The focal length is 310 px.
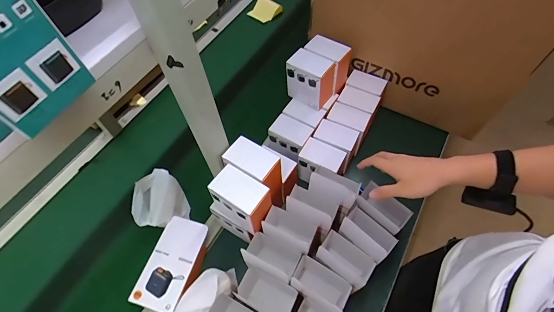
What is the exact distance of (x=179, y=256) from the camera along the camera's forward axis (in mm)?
658

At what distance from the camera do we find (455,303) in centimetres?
47.5

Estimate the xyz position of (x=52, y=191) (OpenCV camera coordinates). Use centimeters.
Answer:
(-61.1, 9.8, 84.5)

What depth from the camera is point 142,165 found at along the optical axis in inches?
40.61

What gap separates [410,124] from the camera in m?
0.90

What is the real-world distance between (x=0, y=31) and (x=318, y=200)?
57.1 centimetres

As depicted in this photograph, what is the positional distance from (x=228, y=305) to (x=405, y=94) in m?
0.68

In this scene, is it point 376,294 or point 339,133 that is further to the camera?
point 339,133

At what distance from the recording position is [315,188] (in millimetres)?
658

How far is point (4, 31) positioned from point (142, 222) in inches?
18.49

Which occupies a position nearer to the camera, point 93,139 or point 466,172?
point 466,172

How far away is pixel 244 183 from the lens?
0.56m

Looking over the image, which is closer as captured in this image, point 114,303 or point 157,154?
point 114,303

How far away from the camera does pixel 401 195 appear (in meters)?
0.53

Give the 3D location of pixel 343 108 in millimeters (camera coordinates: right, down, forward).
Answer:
(170, -120, 794)

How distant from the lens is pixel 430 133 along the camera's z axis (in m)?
0.89

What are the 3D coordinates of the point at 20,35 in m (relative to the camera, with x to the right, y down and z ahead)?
(-0.207, -0.097, 0.251)

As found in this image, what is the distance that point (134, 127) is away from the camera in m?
0.99

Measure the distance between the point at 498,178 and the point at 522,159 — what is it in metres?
0.04

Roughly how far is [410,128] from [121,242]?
0.83 meters

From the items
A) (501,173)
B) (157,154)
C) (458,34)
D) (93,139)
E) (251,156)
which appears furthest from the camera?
(157,154)

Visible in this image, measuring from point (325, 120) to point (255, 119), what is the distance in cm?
29.3

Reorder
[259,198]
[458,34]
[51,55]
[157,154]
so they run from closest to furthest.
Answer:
[51,55] < [259,198] < [458,34] < [157,154]
